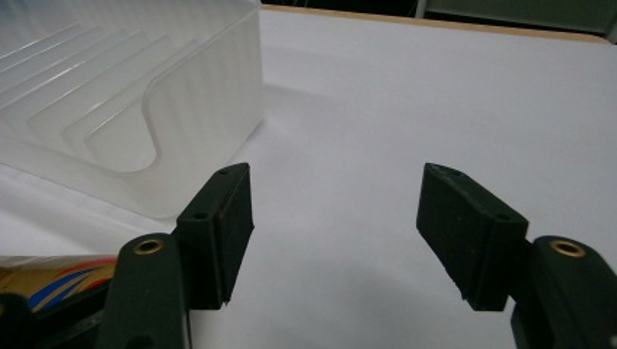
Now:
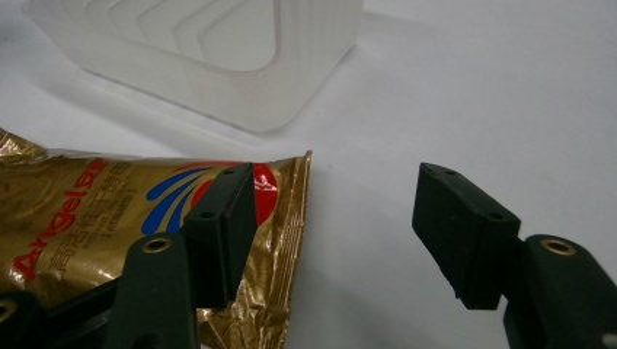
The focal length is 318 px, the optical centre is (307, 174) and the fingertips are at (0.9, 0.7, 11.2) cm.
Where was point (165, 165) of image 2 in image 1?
[49, 268]
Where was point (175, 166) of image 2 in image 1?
[60, 269]
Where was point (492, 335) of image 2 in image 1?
out of view
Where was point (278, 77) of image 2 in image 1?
[167, 173]
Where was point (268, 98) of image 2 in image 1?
[161, 191]
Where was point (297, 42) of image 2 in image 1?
[183, 140]
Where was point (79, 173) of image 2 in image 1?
out of view
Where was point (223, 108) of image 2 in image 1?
[121, 199]
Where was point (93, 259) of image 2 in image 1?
out of view
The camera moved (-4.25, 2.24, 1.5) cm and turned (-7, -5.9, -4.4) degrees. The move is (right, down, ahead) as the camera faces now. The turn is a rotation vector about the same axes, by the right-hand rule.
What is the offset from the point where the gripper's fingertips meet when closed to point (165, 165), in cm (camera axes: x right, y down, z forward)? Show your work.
Same point in image 1: (49, 268)
Lens distortion: small
With the camera's turn undone = (49, 268) rotated by (7, 5.9, 4.4) degrees = (100, 205)
Disparity in x = 100 - 165 = -65 px
Pixels from centre = 100 - 307 = -207 px
Depth = (focal length × move right - pixels from centre × move ahead) / disparity = (318 × (-4.25) - (-207) × 1.5) / (-65) = (-1351.5 - (-310.5)) / (-65) = -1041 / (-65) = 16.0 cm
Right of the camera = (x - centre x) × depth / focal length = (165 - 307) × 16.0 / 318 = -7.1 cm
Down from the camera = (y - centre y) × depth / focal length = (165 - 174) × 16.0 / 318 = -0.5 cm
From the fingertips = (right, down, depth) - fingertips = (-7.1, -0.5, 16.0) - (0.9, 0.7, 11.2) = (-8.0, -1.2, 4.8) cm
Between the fingers? no
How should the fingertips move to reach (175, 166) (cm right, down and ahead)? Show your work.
Same point in image 1: (60, 269)
Lens distortion: small
With the camera's turn undone = (60, 269) rotated by (7, 5.9, 4.4) degrees = (109, 207)
Disparity in x = 109 - 175 = -66 px
Pixels from centre = 109 - 307 = -198 px
Depth = (focal length × move right - pixels from centre × move ahead) / disparity = (318 × (-4.25) - (-198) × 1.5) / (-66) = (-1351.5 - (-297)) / (-66) = -1054.5 / (-66) = 16.0 cm
Right of the camera = (x - centre x) × depth / focal length = (175 - 307) × 16.0 / 318 = -6.6 cm
Down from the camera = (y - centre y) × depth / focal length = (166 - 174) × 16.0 / 318 = -0.4 cm
From the fingertips = (right, down, depth) - fingertips = (-6.6, -0.4, 16.0) - (0.9, 0.7, 11.2) = (-7.5, -1.1, 4.8) cm
Between the fingers? no
